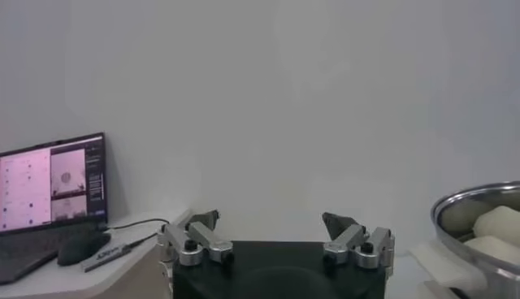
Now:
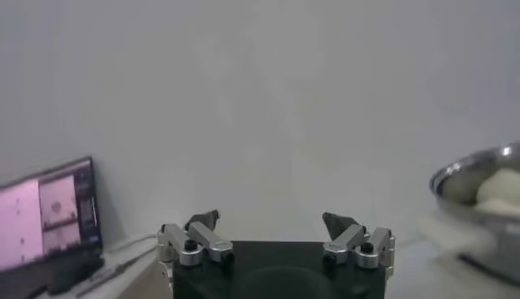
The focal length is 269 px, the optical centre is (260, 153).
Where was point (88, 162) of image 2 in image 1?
[100, 137]
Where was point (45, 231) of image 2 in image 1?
[53, 199]
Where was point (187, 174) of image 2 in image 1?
[195, 162]
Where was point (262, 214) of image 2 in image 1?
[264, 210]
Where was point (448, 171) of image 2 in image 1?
[449, 201]
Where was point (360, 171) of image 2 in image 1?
[364, 182]
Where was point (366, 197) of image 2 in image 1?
[366, 207]
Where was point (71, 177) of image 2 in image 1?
[82, 150]
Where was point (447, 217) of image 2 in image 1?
[443, 248]
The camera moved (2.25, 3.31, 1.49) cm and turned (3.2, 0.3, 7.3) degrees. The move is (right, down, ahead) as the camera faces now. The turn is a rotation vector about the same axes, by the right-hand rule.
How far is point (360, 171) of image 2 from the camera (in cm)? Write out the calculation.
In image 1: (364, 182)
Lens distortion: small
Without the rotation = (364, 182) rotated by (-3.2, -0.3, -7.3) degrees = (367, 184)
Parallax in y = 184 − 171 = 13 px
Pixels from centre = 184 − 153 = 31 px
Depth = (focal length × move down − pixels from centre × move ahead) / parallax = (269 × 3.31 − 31 × 1.49) / 13 = (890.39 − 46.19) / 13 = 844.2 / 13 = 64.9 cm
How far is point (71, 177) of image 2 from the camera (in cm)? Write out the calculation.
In image 1: (82, 150)
Lens distortion: small
Without the rotation = (82, 150) rotated by (-3.2, -0.3, -7.3) degrees = (81, 188)
Parallax in y = 188 − 177 = 11 px
Pixels from centre = 188 − 153 = 35 px
Depth = (focal length × move down − pixels from centre × move ahead) / parallax = (269 × 3.31 − 35 × 1.49) / 11 = (890.39 − 52.15) / 11 = 838.24 / 11 = 76.2 cm
